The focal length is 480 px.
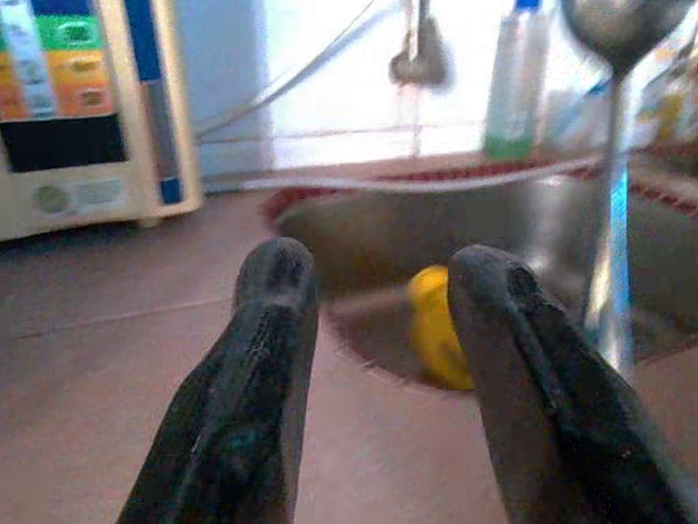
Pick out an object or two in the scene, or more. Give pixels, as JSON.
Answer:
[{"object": "spoon", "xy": [610, 196]}]

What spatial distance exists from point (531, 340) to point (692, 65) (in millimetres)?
794

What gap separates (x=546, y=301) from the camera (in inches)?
3.15

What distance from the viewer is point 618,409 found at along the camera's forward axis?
0.194 ft

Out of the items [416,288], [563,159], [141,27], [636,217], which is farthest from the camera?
[563,159]

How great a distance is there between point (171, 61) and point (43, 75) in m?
0.08

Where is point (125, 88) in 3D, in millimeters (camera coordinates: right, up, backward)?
(-148, 115, -315)

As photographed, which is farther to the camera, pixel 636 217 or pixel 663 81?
pixel 663 81

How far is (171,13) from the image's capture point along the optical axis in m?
0.31

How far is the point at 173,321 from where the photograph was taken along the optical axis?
0.902 ft

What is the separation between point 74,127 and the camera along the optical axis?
31.0 centimetres

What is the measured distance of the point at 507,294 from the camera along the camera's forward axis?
0.266 ft

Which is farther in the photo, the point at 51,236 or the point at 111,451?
the point at 51,236

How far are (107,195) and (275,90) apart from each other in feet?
0.78

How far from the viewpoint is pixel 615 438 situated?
5.7 cm

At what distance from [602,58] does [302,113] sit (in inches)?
15.78

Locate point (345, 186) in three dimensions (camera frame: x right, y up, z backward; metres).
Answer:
(-0.003, 0.079, -0.500)

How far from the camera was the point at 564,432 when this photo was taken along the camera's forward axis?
0.06 metres
